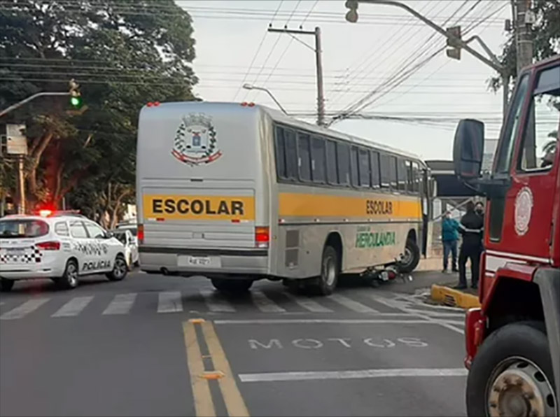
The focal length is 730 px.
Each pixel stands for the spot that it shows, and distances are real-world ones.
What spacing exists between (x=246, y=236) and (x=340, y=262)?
3.87 meters

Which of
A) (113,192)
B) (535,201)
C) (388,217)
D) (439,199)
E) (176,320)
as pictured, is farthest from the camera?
(113,192)

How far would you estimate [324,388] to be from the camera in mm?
6719

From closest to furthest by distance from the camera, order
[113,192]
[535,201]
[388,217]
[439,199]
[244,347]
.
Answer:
1. [535,201]
2. [244,347]
3. [388,217]
4. [439,199]
5. [113,192]

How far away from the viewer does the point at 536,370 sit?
4.48 m

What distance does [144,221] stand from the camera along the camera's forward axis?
508 inches

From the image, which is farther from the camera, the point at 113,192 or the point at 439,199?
the point at 113,192

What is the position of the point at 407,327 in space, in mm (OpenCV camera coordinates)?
(1828, 1707, 10555)

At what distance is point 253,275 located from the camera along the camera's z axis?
12.5 meters

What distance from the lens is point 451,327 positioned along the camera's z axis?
10.5m

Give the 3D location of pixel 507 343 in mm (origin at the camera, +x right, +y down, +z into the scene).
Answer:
(1466, 871, 4719)

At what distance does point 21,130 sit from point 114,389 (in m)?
25.5

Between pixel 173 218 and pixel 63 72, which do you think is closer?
pixel 173 218

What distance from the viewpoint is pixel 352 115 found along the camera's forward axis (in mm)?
29766

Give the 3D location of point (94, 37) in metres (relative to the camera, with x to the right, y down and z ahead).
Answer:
(-9.17, -8.48, 36.34)

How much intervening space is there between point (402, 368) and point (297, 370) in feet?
3.63

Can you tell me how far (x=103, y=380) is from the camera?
707 cm

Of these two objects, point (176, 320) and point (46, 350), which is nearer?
point (46, 350)

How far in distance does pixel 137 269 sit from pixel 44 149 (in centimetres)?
1297

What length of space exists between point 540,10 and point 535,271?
39.3ft

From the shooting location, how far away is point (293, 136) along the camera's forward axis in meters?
13.5

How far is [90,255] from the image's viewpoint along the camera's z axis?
17.8 meters

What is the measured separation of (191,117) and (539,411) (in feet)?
30.0
